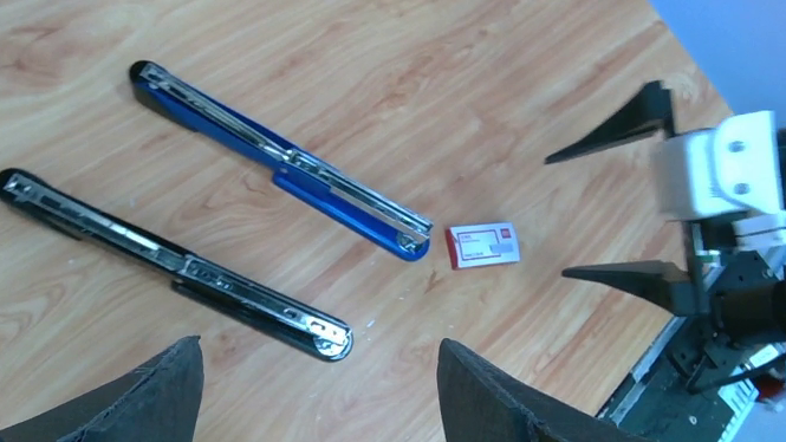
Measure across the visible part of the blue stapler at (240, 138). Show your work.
Real span ≈ 28.4 cm
Endpoints: (130, 75), (428, 246)
Span in the image = √((428 − 130)² + (246 − 75)²) = 344 px
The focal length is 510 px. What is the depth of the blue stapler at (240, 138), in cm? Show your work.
Distance from the camera = focal length × real span / span in the image = 510 × 28.4 / 344 = 42.1 cm
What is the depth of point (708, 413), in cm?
52.4
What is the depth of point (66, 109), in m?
0.404
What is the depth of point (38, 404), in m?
0.355
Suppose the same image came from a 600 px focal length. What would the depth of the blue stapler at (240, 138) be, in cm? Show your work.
Distance from the camera = focal length × real span / span in the image = 600 × 28.4 / 344 = 49.5 cm
